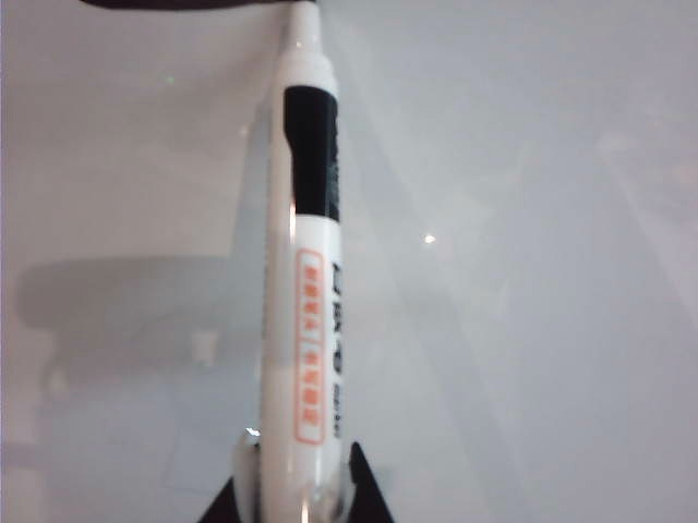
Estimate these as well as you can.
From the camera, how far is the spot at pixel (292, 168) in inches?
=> roughly 3.9 inches
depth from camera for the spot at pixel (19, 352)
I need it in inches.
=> roughly 9.1 inches
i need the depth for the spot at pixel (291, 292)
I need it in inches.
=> roughly 3.7 inches
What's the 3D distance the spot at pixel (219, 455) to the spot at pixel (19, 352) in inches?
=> roughly 4.1 inches
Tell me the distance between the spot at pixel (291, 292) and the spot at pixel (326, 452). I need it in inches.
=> roughly 1.1 inches
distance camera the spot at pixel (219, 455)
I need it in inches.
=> roughly 8.9 inches
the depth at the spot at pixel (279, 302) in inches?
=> roughly 3.7 inches
